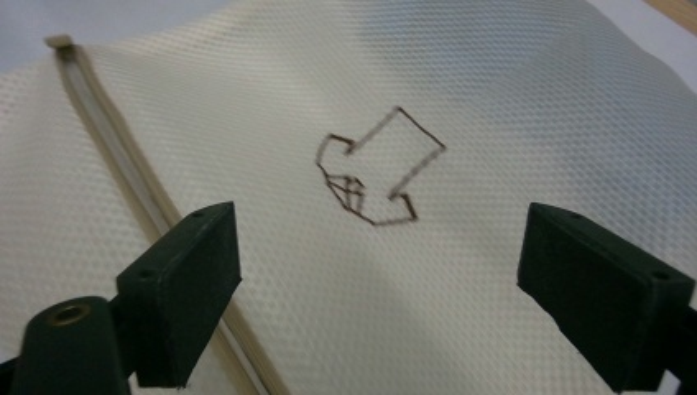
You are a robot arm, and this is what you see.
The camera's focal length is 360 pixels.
the arrow seen at x=378, y=168–the zipper seen at x=124, y=155 distance (cm)	12
camera range to the arrow seen at x=378, y=168 (cm)	18
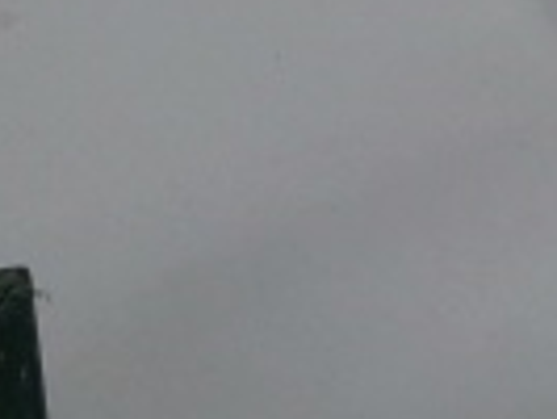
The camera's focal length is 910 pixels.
the surface at x=312, y=303–the surface at x=387, y=199 distance (cm)	3
camera range to the surface at x=312, y=303 (cm)	19
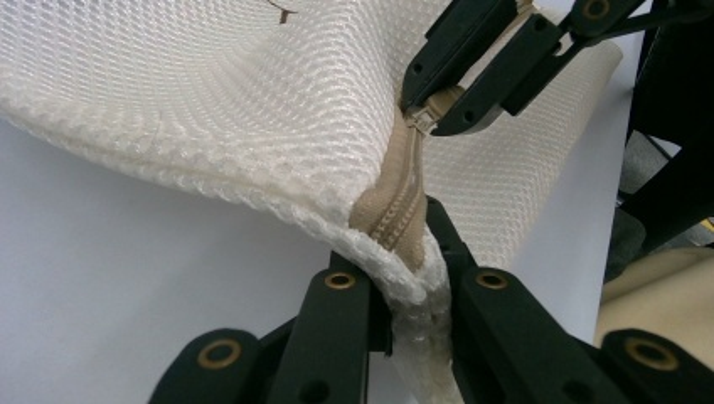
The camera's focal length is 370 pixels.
the surface at x=130, y=340–the surface at x=682, y=362 distance (cm)	14
camera range to the surface at x=17, y=73 (cm)	10
